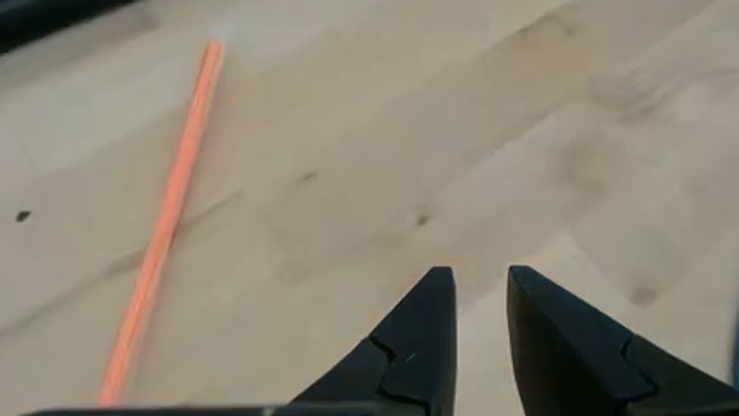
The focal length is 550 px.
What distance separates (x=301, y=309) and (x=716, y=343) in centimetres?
17.1

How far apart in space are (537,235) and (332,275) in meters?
0.09

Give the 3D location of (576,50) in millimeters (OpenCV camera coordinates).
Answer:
(110, -84, 280)

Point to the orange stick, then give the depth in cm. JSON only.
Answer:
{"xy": [163, 218], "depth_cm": 22.9}

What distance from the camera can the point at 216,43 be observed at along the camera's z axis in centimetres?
26.7

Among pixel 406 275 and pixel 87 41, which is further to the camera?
pixel 87 41

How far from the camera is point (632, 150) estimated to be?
255mm

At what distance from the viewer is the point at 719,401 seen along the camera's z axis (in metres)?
0.05

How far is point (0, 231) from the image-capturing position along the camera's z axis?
225mm

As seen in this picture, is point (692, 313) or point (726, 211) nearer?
point (692, 313)

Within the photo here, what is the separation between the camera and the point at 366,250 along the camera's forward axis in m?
0.23

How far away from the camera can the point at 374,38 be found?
10.80 inches

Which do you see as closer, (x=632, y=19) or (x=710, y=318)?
(x=710, y=318)

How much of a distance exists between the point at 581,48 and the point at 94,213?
24.3cm

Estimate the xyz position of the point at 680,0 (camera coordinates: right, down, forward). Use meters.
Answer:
(0.183, -0.122, 0.301)

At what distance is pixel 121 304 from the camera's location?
0.704 feet

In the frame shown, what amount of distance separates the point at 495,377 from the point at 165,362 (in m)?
0.12

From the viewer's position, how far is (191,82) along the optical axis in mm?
257
